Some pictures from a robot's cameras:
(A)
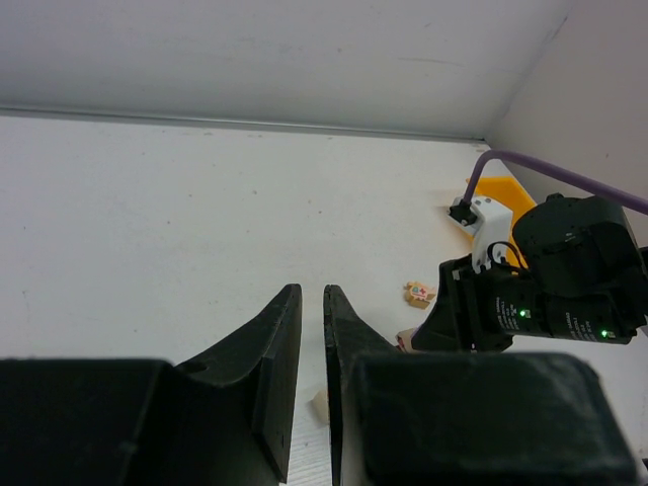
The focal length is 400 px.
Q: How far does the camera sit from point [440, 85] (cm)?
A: 84.6 cm
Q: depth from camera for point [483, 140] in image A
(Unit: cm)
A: 102.1 cm
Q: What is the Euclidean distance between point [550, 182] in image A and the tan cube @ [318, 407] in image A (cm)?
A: 74.4 cm
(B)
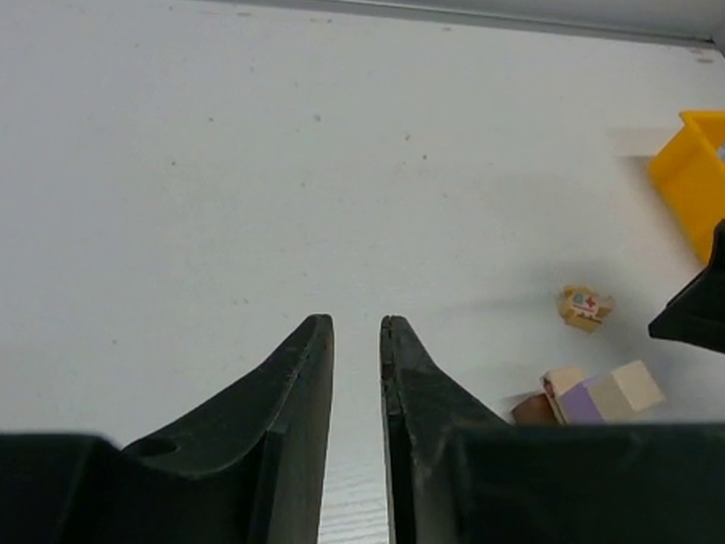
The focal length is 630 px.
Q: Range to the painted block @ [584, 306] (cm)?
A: 51.8 cm
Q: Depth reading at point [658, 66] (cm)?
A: 77.7 cm
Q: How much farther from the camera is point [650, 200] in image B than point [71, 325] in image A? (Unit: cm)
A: 22.0 cm
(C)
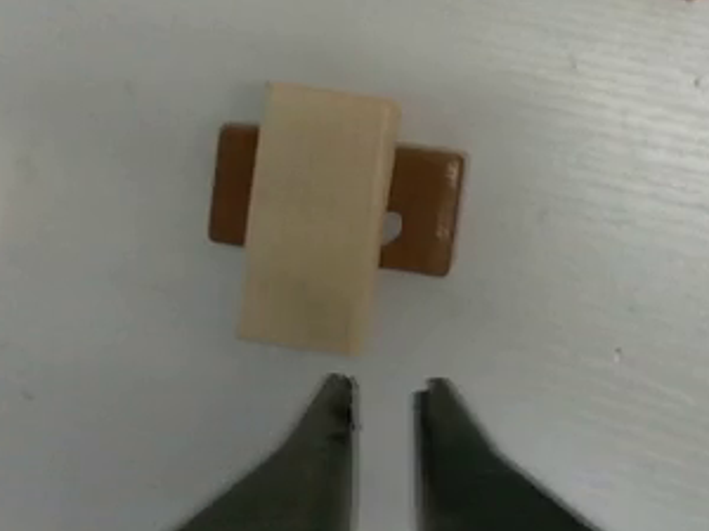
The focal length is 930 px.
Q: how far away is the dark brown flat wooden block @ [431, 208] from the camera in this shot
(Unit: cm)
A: 21.8 cm
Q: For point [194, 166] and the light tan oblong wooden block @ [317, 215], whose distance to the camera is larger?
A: point [194, 166]
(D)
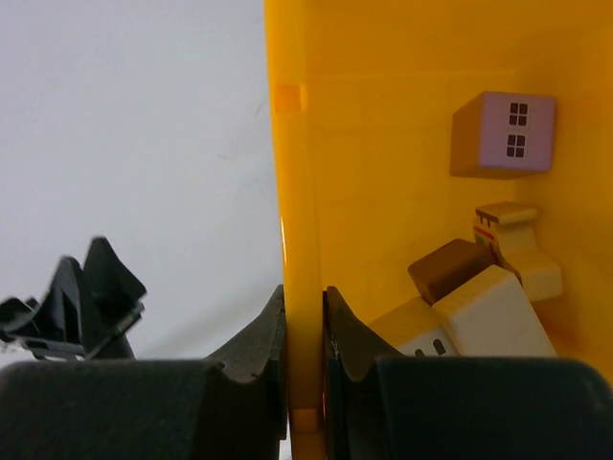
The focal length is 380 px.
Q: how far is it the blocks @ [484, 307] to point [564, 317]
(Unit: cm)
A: 5.5 cm
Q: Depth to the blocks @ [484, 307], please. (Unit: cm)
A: 18.1 cm
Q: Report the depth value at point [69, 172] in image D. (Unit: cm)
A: 65.7 cm
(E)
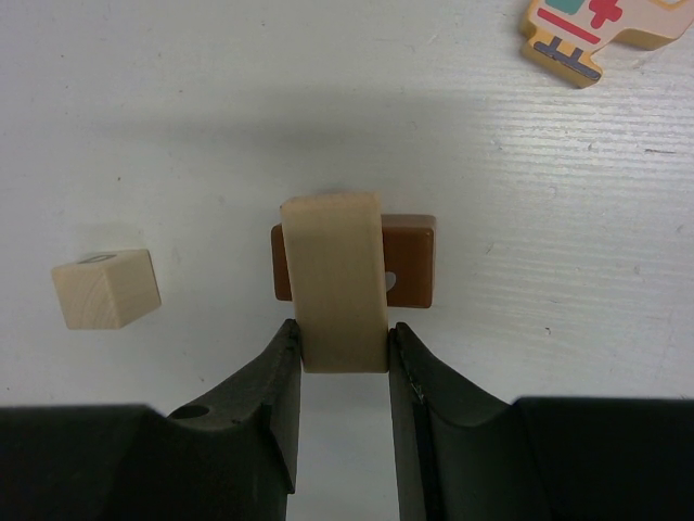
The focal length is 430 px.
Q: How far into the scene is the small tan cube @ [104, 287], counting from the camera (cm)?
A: 18.2 cm
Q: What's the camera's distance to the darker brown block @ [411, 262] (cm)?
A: 14.9 cm
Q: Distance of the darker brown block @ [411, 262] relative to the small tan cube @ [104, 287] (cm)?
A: 13.2 cm
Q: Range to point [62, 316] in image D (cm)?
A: 33.2 cm
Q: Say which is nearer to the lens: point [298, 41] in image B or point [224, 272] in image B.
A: point [224, 272] in image B
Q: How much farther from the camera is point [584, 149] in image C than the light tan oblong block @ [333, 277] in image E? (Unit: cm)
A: 10.5 cm
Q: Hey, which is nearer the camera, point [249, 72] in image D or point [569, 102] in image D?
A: point [569, 102] in image D
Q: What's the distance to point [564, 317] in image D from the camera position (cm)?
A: 19.8 cm
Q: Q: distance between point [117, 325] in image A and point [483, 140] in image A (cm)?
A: 94.3 cm
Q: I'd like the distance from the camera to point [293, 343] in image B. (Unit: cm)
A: 12.1 cm
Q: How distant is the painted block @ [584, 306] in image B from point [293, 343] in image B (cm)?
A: 44.4 cm
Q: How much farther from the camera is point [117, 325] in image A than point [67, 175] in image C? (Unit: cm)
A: 16.0 cm
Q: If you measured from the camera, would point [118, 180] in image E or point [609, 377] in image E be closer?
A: point [609, 377] in image E
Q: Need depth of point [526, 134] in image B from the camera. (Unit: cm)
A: 63.8 cm
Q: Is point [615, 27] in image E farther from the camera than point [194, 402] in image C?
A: no
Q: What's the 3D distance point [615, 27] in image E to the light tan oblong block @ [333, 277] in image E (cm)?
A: 11.7 cm
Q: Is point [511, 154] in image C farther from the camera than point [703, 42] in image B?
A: no
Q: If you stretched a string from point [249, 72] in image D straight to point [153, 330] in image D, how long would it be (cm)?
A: 51.3 cm
